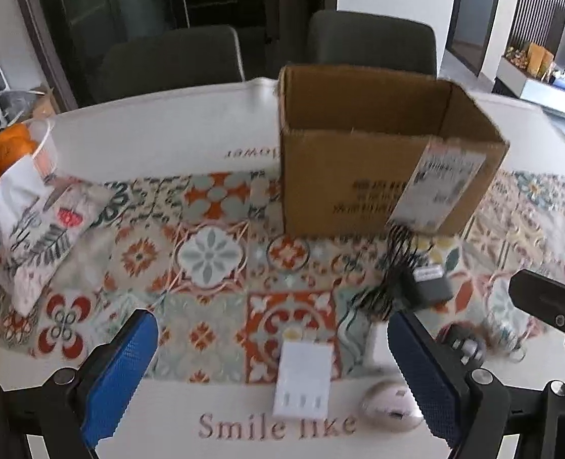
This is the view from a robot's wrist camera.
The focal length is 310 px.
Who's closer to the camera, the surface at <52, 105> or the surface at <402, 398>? surface at <402, 398>
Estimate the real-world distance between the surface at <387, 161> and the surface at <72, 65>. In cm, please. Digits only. 186.2
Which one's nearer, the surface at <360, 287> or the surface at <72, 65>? surface at <360, 287>
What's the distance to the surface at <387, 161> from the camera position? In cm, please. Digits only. 27.2
